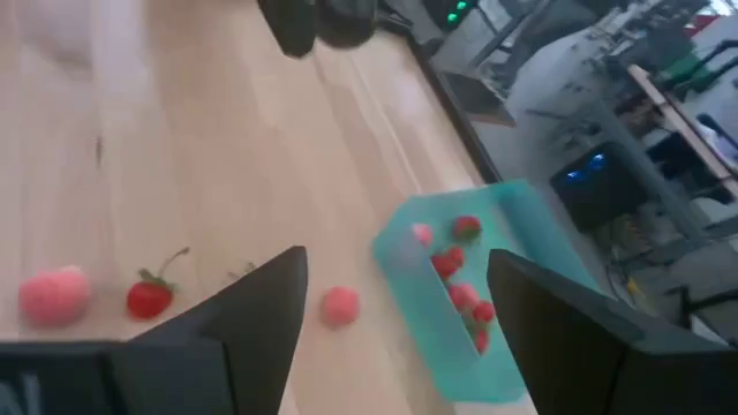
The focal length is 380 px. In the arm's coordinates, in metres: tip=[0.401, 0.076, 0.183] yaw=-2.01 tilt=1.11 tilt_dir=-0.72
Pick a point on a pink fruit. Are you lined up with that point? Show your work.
Pink fruit: pixel (54, 293)
Going straight down, the gripper lands at: (236, 400)
Error right in the picture ≈ -0.116 m
Error up in the picture ≈ 0.035 m
Picture right, in the arm's axes = (cos(yaw), sin(yaw)) = (cos(-2.01), sin(-2.01)) = (-0.425, -0.905)
Picture up, in the arm's axes = (-sin(yaw), cos(yaw)) = (0.905, -0.425)
Move = error right × picture right + error up × picture up = -0.116 × (-0.425, -0.905) + 0.035 × (0.905, -0.425) = (0.081, 0.090) m
Target = tip + move = (0.401, 0.076) + (0.081, 0.090) = (0.482, 0.166) m
Length of the move = √(0.081² + 0.090²) = 0.121 m
Lined up (within 0.02 m)? 0.121 ≥ 0.02, so no
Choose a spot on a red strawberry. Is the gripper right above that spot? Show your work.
Red strawberry: pixel (467, 226)
Going straight down, the gripper lands at: (236, 400)
Error right in the picture ≈ 0.221 m
Error up in the picture ≈ 0.207 m
Picture right, in the arm's axes = (cos(yaw), sin(yaw)) = (cos(-2.01), sin(-2.01)) = (-0.425, -0.905)
Picture up, in the arm's axes = (-sin(yaw), cos(yaw)) = (0.905, -0.425)
Move = error right × picture right + error up × picture up = 0.221 × (-0.425, -0.905) + 0.207 × (0.905, -0.425) = (0.093, -0.288) m
Target = tip + move = (0.401, 0.076) + (0.093, -0.288) = (0.494, -0.212) m
Length of the move = √(0.093² + (-0.288)²) = 0.303 m
Lined up (within 0.02 m)? 0.303 ≥ 0.02, so no
